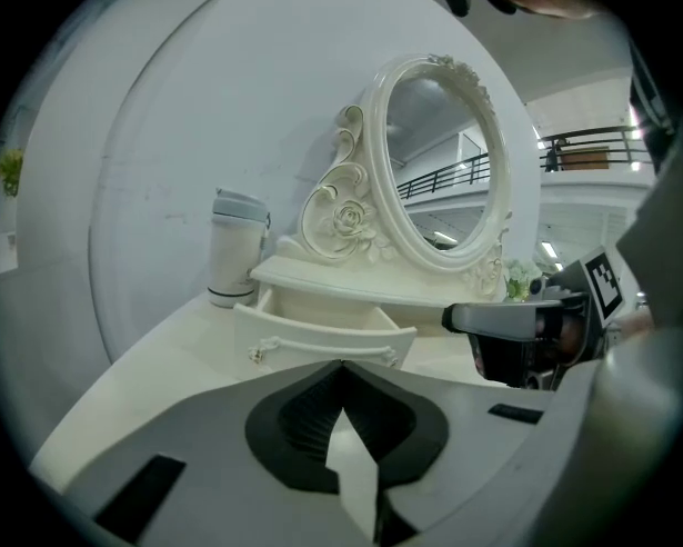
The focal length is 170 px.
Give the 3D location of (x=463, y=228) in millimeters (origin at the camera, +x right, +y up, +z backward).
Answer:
(3138, 1164, -3659)

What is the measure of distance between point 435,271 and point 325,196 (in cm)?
31.2

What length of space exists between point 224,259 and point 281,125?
30.5 cm

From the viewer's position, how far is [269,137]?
28.0cm

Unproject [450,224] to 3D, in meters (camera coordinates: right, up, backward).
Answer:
(2.913, 1.333, -3.920)

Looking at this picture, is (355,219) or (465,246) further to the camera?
(465,246)

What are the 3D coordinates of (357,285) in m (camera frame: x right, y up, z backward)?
(0.022, -0.016, -0.231)

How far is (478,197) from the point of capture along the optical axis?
2.890 meters

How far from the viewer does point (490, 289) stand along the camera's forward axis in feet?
1.505

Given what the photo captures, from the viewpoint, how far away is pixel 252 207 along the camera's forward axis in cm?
22.0

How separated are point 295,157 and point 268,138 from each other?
0.246 ft

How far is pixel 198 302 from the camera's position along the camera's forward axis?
0.228m

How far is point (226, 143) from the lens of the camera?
0.259 meters

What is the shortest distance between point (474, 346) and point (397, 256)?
247mm

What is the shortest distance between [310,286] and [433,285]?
346mm

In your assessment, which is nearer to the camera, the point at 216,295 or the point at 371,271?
the point at 216,295

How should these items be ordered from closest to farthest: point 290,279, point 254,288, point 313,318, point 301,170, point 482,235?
point 290,279 → point 313,318 → point 254,288 → point 301,170 → point 482,235

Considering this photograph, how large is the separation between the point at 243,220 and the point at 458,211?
463.3 centimetres

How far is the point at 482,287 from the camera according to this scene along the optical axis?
0.447 m

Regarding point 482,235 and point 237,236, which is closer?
point 237,236

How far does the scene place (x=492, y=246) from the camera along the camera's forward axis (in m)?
0.420

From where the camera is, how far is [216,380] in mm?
123

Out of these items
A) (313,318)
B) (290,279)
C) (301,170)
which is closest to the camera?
(290,279)
